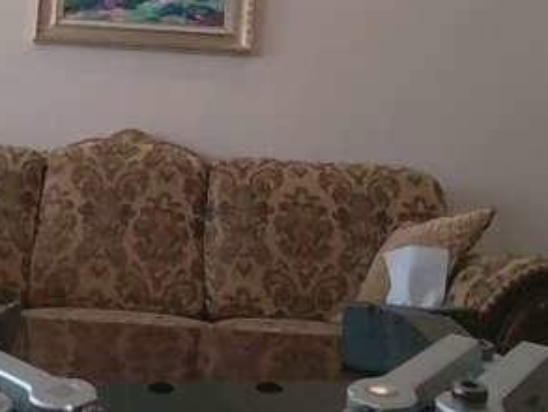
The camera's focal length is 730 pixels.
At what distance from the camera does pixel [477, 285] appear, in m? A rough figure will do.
1.79
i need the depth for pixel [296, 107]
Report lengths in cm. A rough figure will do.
265
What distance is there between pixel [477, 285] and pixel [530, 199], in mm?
1068
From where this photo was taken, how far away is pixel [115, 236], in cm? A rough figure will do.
222
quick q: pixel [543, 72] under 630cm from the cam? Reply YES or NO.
YES
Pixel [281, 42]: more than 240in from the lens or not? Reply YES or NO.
NO
